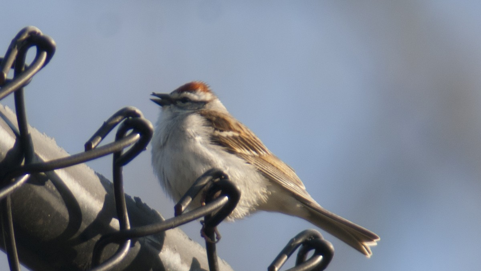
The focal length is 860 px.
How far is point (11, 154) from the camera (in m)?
0.208
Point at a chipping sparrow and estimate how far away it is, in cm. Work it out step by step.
Location: (239, 158)
Edge pixels: (151, 98), (370, 249)
Apparent size = sqrt((370 - 151)**2 + (249 - 98)**2) = 266 px
Actual size ~ 12.7 cm
Distance from the camera = focal length * actual size / apparent size = 860 * 12.7 / 266 = 41.1 cm
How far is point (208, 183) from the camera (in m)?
0.229
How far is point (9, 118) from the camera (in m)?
0.211
